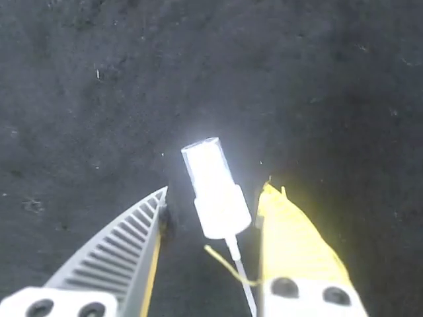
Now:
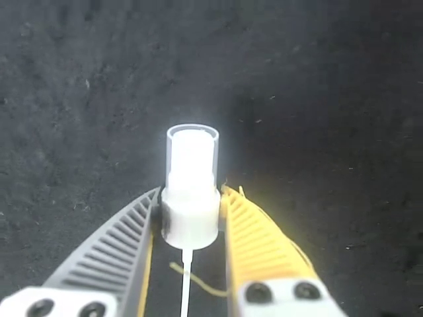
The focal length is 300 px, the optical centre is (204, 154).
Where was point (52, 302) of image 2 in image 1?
on the gripper
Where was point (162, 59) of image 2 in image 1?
[184, 71]
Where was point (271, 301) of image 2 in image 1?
moved
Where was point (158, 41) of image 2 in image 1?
[186, 53]
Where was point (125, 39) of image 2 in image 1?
[155, 41]
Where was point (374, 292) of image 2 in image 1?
out of view
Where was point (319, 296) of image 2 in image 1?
on the gripper
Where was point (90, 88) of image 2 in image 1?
[99, 77]
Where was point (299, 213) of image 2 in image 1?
hidden
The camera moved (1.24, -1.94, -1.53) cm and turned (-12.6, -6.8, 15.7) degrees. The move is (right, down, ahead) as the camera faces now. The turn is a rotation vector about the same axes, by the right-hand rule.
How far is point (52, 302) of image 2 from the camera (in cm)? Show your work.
Same point in image 1: it moves with the camera, so can't triangulate
Depth by eye ≈ 7.0 cm
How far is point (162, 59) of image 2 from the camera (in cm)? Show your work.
Same point in image 1: (184, 71)
Lens distortion: small
Without the rotation = (184, 71) rotated by (12.6, 6.8, -15.7) degrees = (186, 0)
Disparity in y = 0 - 59 = -59 px
Pixels from centre = 0 - 154 = -154 px
Depth = (focal length * move down - pixels from centre * move ahead) / disparity = (300 * (-1.94) - (-154) * (-1.53)) / (-59) = (-582 - 235.62) / (-59) = -817.62 / (-59) = 13.9 cm
